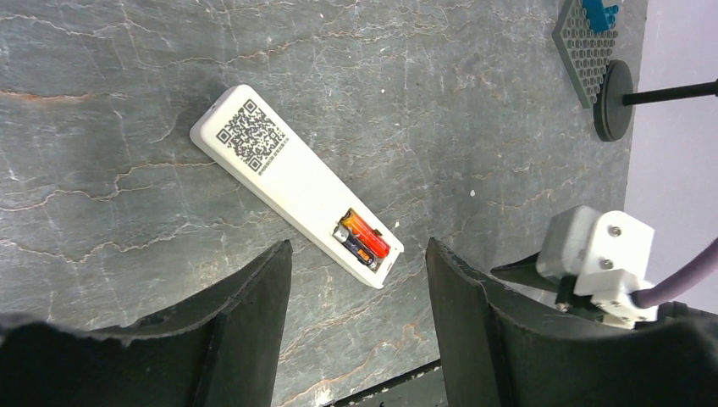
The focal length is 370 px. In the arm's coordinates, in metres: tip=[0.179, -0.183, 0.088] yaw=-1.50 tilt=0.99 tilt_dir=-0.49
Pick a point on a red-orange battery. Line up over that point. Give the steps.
Red-orange battery: pixel (352, 222)
Spot straight below the gripper: (272, 228)
Offset right in the image: about 0.044 m
Offset up in the image: about 0.002 m
Image right, in the arm's axes = (cos(yaw), sin(yaw)) = (cos(-1.50), sin(-1.50)) = (0.071, -0.997)
Image up, in the arm's axes = (-sin(yaw), cos(yaw)) = (0.997, 0.071)
Move = offset right * image right + offset up * image up = 0.044 * (0.071, -0.997) + 0.002 * (0.997, 0.071) = (0.005, -0.044) m
Goal = tip + move = (0.179, -0.183) + (0.005, -0.044) = (0.184, -0.227) m
Length of the move = sqrt(0.005^2 + (-0.044)^2) = 0.044 m
Lined up to begin with (within 0.02 m)? 0.044 >= 0.02, so no
